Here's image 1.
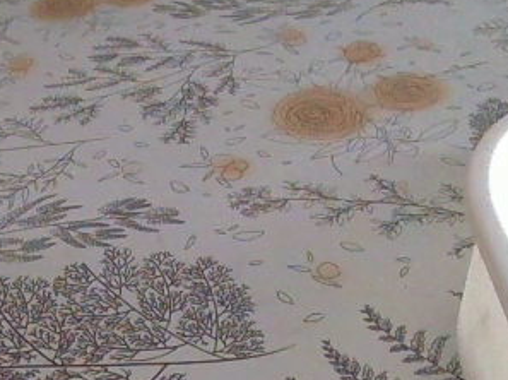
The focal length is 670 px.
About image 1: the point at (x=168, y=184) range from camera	26.7cm.
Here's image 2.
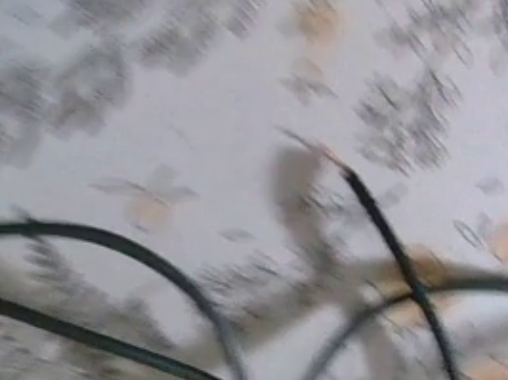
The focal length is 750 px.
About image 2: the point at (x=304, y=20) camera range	18.8cm.
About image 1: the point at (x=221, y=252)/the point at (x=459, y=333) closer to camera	The point at (x=459, y=333).
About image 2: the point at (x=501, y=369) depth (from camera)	18.3cm.
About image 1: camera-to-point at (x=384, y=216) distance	25.1cm.
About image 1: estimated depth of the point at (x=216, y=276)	22.8cm.
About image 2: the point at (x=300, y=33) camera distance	18.7cm.
